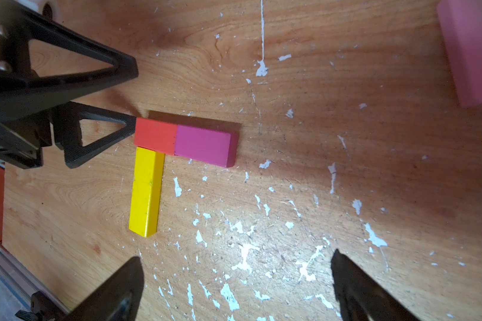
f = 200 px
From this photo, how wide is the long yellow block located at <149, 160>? Maybe 3.3 cm.
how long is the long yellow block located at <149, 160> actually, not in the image About 9.0 cm, I think.
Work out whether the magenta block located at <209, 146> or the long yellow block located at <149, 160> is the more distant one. The long yellow block is deeper.
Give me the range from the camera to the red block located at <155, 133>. Somewhere near 21.2 cm.
